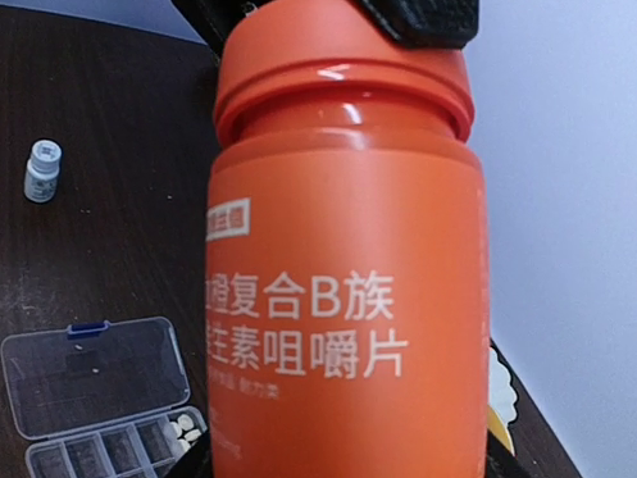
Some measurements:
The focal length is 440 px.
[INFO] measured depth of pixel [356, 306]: 0.057 metres
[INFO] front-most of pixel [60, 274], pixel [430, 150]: pixel [430, 150]
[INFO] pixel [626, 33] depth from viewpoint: 0.469 metres
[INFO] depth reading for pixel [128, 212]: 0.385 metres
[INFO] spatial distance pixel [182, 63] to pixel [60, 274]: 0.435 metres
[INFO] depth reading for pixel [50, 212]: 0.329 metres
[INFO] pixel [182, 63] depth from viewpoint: 0.618 metres
